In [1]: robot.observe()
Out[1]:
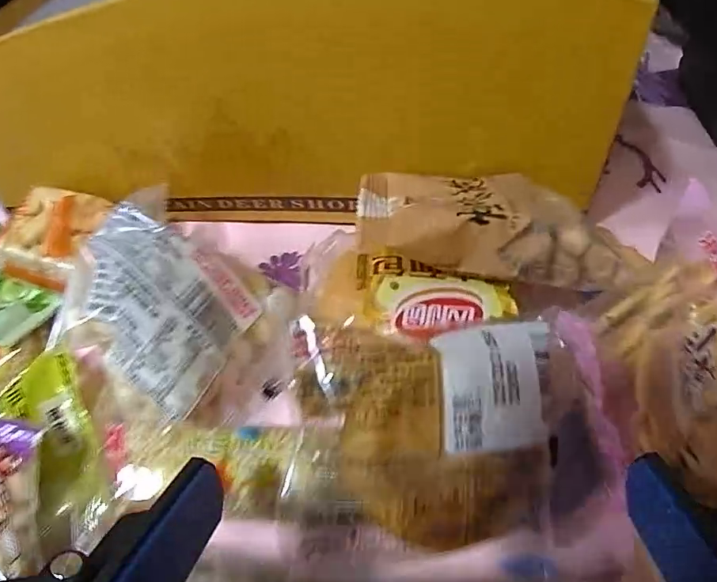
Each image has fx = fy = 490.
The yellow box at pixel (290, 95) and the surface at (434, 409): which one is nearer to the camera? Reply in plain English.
the surface at (434, 409)
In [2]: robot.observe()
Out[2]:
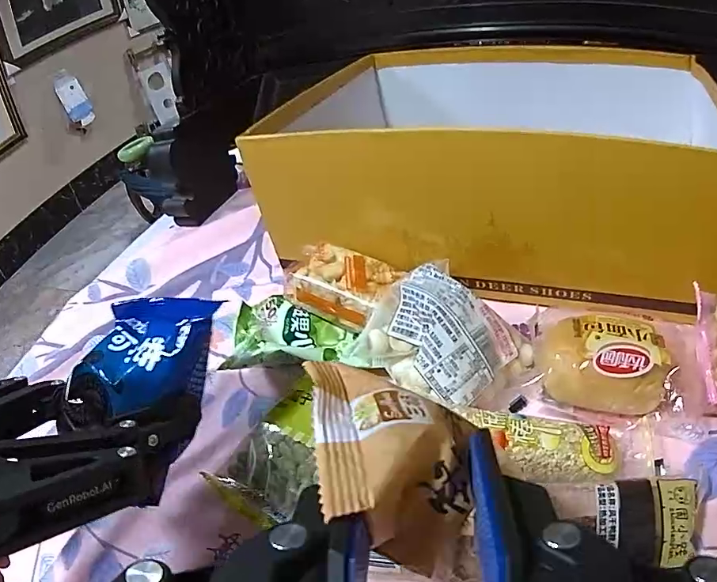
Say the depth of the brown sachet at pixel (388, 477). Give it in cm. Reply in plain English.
9.5 centimetres from the camera.
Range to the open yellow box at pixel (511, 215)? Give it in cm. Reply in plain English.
26.2 centimetres or so.
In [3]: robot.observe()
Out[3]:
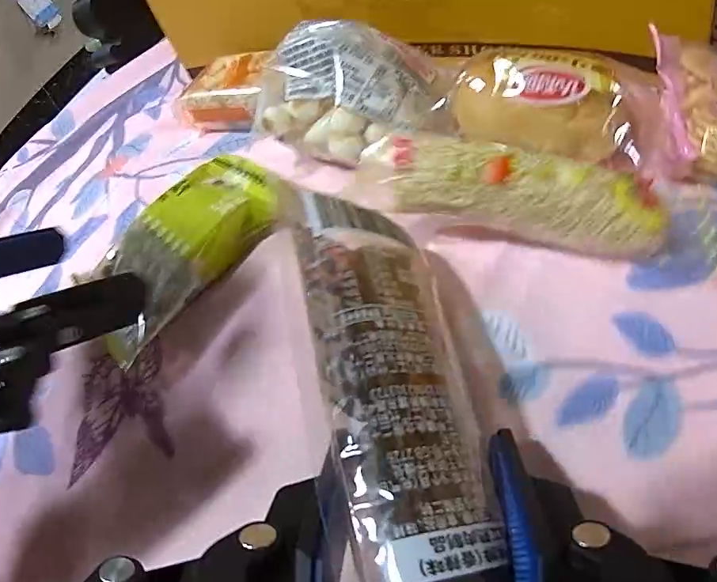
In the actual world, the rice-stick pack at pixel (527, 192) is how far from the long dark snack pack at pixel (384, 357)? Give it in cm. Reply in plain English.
7.7 centimetres or so.
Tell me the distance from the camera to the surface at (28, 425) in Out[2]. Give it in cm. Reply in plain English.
The surface at (28, 425) in Out[2] sits about 19.0 centimetres away.
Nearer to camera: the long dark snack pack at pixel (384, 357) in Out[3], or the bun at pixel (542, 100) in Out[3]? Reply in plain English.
The long dark snack pack, I think.
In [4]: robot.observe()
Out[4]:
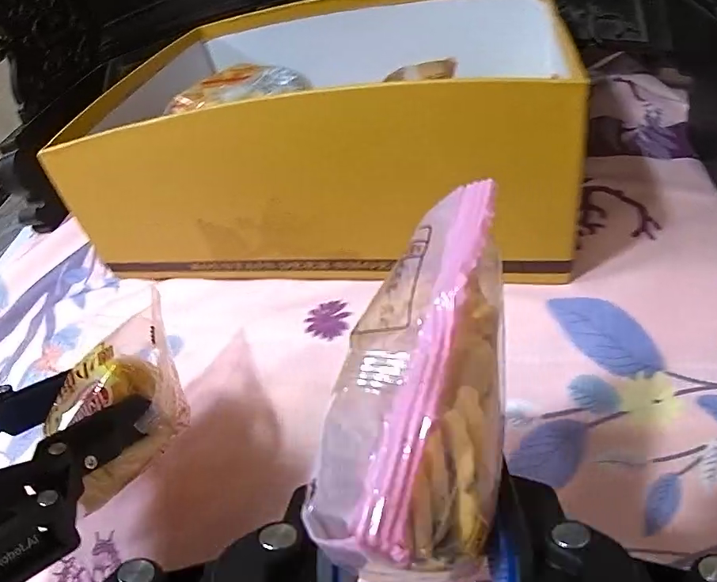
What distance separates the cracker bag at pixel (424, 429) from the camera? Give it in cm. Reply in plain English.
Roughly 7.3 centimetres from the viewpoint.
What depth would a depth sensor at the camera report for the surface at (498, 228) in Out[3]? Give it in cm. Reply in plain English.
About 15.5 centimetres.
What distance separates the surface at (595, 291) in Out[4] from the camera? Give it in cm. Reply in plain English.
Roughly 23.9 centimetres.
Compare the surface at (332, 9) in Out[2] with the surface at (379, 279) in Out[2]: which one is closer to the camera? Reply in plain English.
Going with the surface at (379, 279) in Out[2].
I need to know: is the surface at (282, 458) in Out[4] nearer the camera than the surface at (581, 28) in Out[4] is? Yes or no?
Yes
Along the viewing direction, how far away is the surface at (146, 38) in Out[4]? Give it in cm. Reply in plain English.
Depth: 48.3 centimetres.
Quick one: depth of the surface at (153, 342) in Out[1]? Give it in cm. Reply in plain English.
Close to 15.1 centimetres.
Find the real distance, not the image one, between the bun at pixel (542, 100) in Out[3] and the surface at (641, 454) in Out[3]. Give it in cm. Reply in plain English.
Best guess: 12.5 centimetres.
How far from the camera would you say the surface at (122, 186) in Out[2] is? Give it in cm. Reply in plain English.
327.5 centimetres from the camera.
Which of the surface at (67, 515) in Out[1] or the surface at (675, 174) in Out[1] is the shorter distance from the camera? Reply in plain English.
Going with the surface at (67, 515) in Out[1].
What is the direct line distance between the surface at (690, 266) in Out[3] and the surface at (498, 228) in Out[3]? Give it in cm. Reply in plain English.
Around 6.9 centimetres, point to point.
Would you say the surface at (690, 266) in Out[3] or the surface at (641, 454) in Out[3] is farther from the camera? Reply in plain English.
It's the surface at (690, 266) in Out[3].
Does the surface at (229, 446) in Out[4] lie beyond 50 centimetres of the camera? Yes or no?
No
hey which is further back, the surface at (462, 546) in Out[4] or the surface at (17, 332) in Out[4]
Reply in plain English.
My answer is the surface at (17, 332) in Out[4].
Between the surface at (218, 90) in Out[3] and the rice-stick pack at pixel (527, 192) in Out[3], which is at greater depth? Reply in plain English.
Looks like the surface at (218, 90) in Out[3].
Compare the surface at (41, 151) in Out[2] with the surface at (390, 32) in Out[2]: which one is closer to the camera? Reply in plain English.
The surface at (390, 32) in Out[2].
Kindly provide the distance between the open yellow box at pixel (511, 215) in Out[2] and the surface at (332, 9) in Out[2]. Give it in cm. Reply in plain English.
Roughly 39.5 centimetres.
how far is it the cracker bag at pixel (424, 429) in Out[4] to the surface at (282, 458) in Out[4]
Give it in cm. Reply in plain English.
Around 16.0 centimetres.
